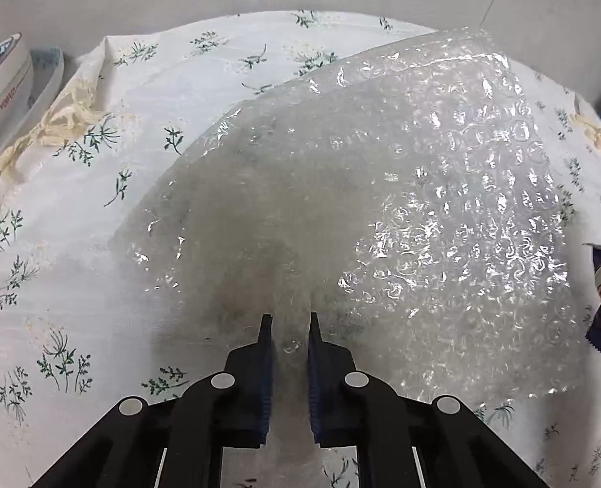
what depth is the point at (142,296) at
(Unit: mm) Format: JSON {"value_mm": 138}
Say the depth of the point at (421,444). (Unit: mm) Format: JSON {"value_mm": 63}
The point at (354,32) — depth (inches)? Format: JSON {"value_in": 8.9}
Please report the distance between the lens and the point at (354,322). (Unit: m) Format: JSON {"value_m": 0.134}
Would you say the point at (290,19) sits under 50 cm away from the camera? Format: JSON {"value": true}
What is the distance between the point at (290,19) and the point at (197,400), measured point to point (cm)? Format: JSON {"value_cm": 30.0}
